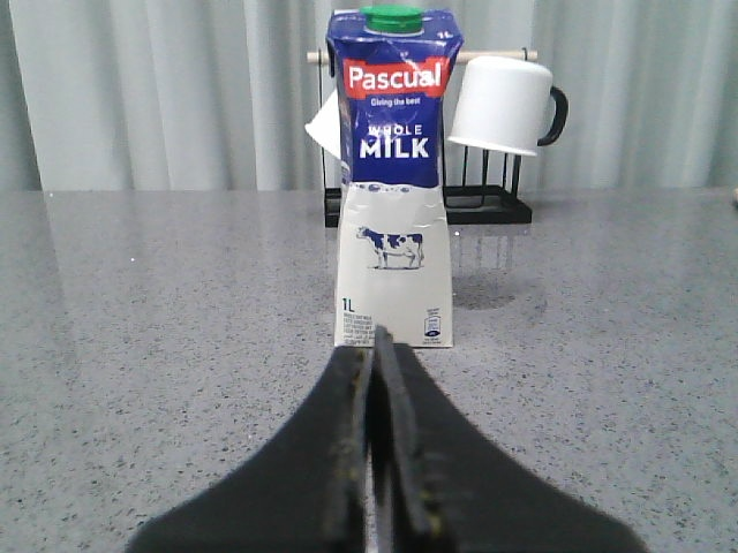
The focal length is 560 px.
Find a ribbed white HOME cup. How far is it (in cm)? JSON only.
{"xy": [503, 98], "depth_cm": 54.4}
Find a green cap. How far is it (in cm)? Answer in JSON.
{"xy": [385, 23], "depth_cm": 29.9}
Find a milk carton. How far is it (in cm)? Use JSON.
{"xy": [393, 52], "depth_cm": 29.5}
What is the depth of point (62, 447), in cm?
27.1
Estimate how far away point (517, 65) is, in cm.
53.9
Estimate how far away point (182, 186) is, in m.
0.780
